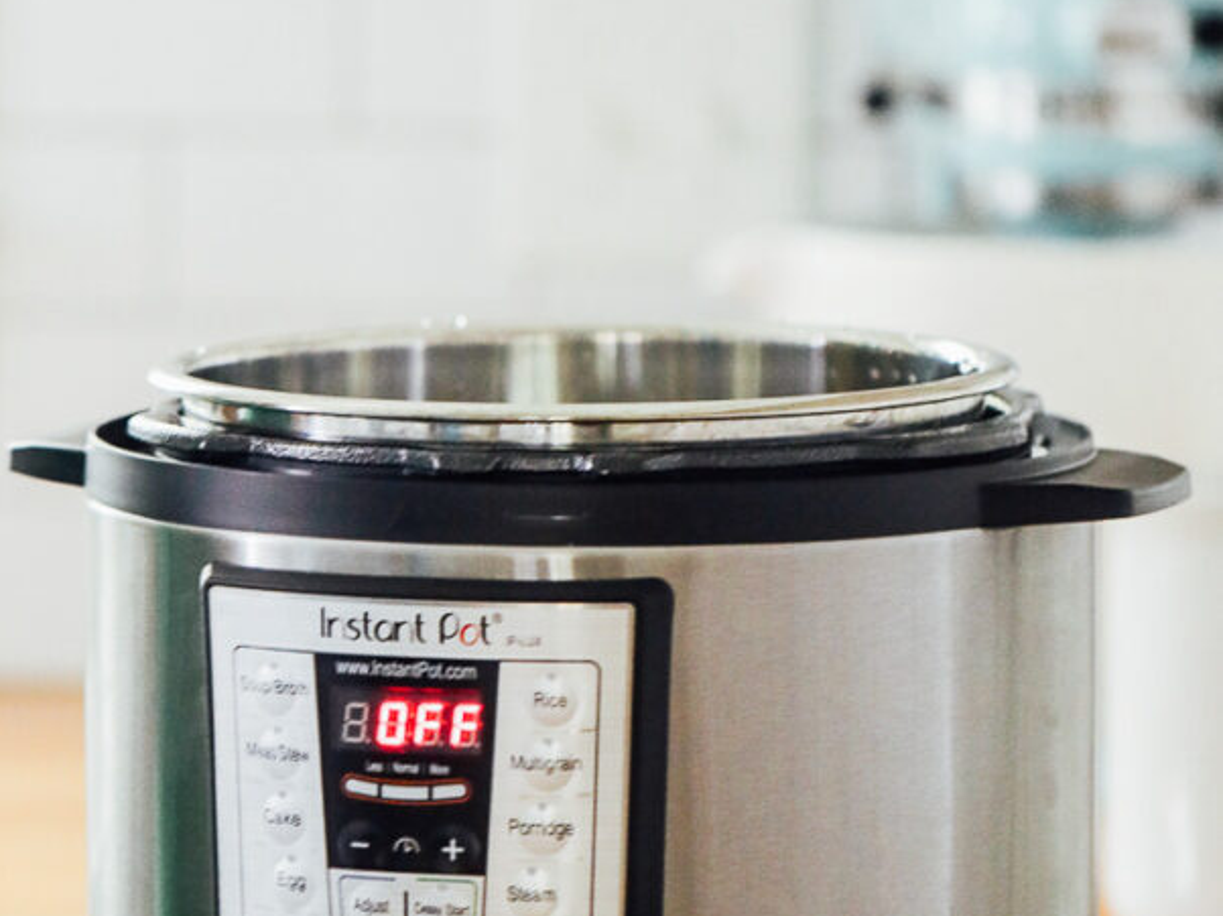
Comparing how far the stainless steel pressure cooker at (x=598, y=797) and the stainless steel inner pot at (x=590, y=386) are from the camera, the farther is the stainless steel inner pot.
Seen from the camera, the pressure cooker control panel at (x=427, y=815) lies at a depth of 1164 millimetres.
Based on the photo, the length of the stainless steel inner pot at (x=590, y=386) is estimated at 266 millimetres.
